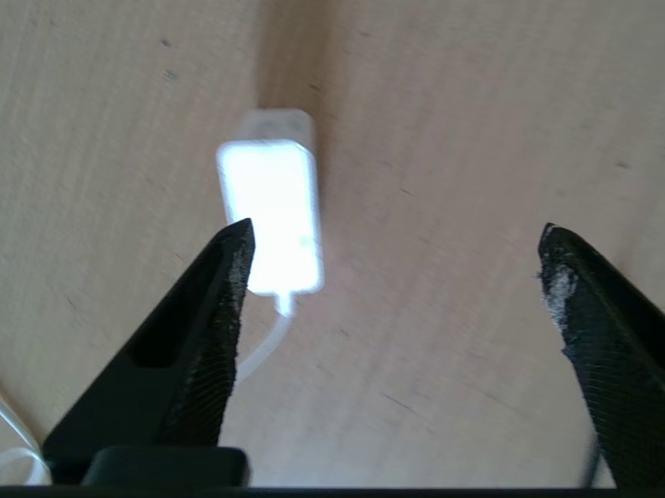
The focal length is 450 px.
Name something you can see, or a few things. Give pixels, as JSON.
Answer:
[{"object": "adapter", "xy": [270, 207]}]

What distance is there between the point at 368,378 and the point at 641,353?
0.159 meters

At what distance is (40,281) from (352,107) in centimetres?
15.5

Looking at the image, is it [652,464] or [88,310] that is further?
[88,310]

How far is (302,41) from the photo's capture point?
0.605 feet

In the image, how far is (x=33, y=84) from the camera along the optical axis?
188 millimetres

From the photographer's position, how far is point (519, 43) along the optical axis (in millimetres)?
187

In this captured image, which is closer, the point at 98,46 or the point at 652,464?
the point at 652,464

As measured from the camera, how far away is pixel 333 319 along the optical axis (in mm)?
214

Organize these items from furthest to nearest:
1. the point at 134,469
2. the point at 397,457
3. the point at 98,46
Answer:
the point at 397,457 → the point at 98,46 → the point at 134,469

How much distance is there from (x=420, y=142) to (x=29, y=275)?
0.590 feet

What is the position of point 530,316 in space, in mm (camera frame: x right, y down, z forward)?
(96, 33, 213)

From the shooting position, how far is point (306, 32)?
184 mm

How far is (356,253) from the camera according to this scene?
0.206m

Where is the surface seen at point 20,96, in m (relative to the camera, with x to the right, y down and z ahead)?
(-0.125, -0.061, 0.189)

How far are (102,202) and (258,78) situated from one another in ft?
0.276

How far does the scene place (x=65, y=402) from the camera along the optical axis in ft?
0.717

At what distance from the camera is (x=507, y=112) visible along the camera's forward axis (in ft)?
0.634
